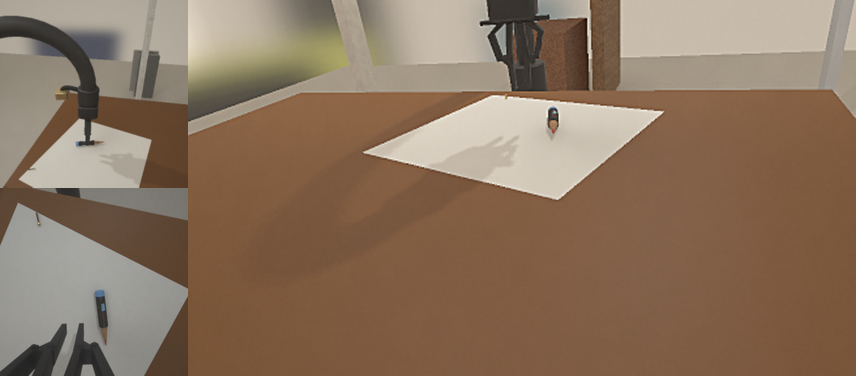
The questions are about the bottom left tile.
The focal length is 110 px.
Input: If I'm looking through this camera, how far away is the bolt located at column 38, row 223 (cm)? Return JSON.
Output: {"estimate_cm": 19.6}
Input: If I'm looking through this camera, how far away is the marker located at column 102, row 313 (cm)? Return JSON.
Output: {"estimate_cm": 20.0}
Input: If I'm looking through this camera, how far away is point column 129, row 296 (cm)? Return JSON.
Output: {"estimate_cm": 21.7}
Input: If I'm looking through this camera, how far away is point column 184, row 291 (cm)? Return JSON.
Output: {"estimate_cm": 22.0}
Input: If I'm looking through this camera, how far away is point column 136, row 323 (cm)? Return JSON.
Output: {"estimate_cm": 22.2}
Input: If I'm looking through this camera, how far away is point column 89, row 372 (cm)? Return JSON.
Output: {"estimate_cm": 22.8}
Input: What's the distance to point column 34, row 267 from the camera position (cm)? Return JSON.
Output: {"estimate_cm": 20.8}
